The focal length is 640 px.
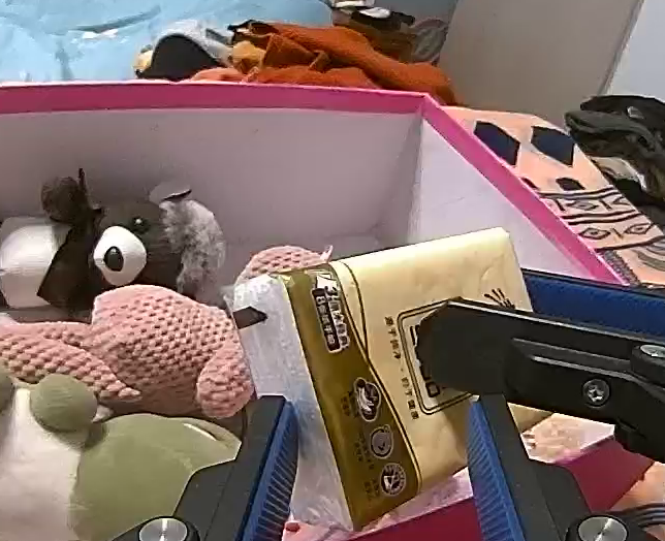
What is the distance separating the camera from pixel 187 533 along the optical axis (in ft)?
0.261

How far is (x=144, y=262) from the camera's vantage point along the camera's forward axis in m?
0.285

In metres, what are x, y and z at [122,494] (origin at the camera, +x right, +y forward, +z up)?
(-0.067, 0.185, -0.070)

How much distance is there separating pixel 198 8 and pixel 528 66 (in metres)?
1.387

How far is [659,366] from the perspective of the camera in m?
0.096

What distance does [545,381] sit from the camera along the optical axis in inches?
4.42

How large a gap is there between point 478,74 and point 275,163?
2173 mm

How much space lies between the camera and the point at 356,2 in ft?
6.813

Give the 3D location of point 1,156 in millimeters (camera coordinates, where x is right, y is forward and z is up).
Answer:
(-162, 277, 54)

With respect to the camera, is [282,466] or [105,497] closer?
[282,466]

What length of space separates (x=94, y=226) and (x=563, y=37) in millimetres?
1988

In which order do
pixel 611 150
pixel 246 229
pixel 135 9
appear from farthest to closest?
pixel 611 150
pixel 135 9
pixel 246 229

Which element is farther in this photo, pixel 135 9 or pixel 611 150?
pixel 611 150

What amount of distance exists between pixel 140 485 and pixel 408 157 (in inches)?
10.22

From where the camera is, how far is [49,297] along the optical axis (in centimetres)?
28.4

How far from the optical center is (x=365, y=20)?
1.949m

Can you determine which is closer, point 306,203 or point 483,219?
point 483,219

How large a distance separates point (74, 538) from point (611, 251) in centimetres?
46.1

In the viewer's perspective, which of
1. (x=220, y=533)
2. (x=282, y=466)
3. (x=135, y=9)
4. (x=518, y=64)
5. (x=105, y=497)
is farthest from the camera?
(x=518, y=64)

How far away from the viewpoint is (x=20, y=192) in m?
0.292

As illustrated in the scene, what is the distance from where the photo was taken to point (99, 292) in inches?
11.11

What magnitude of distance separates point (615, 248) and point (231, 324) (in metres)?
0.370

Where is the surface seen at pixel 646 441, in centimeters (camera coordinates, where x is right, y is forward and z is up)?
(5.2, 9.5, -2.9)
